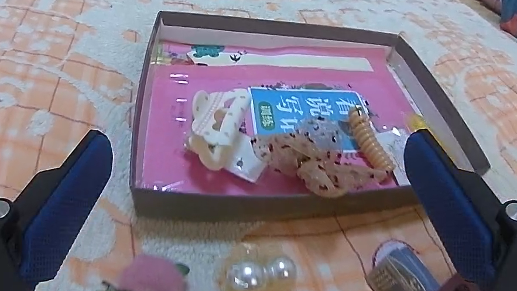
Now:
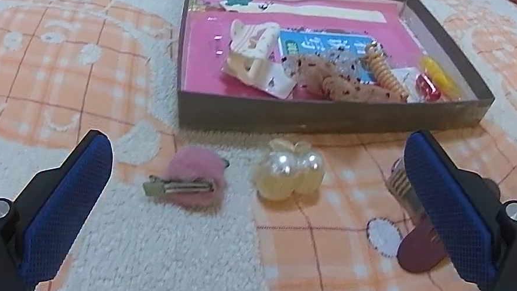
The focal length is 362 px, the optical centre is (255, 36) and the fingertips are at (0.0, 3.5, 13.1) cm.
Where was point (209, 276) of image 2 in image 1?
out of view
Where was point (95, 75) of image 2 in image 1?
[45, 150]
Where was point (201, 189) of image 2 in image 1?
out of view
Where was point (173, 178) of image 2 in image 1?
[126, 290]
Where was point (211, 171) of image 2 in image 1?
[167, 287]
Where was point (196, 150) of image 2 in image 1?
[151, 260]
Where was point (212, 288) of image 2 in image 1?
out of view
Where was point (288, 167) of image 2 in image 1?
[255, 279]
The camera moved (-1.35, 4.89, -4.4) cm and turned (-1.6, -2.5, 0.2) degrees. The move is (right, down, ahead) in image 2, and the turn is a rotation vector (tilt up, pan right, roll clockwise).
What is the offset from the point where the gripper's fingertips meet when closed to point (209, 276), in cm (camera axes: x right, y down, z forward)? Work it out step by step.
In image 1: out of view, so can't triangulate
Depth ≈ 16.9 cm
Right of the camera ≈ -2.6 cm
Down from the camera ≈ 13.5 cm
From the fingertips = (right, down, depth) − fingertips = (-2.6, 13.5, 16.9) − (0.0, 3.5, 13.1) = (-2.6, 10.0, 3.8) cm
Would the fingertips close on that exact spot? no
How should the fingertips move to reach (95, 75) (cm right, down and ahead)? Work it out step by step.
In image 1: (45, 150)
Lens distortion: too large to triangulate
Depth ≈ 29.3 cm
Right of the camera ≈ -14.0 cm
Down from the camera ≈ 3.4 cm
From the fingertips = (right, down, depth) − fingertips = (-14.0, 3.4, 29.3) − (0.0, 3.5, 13.1) = (-14.0, -0.1, 16.2) cm
Would the fingertips close on that exact spot? no
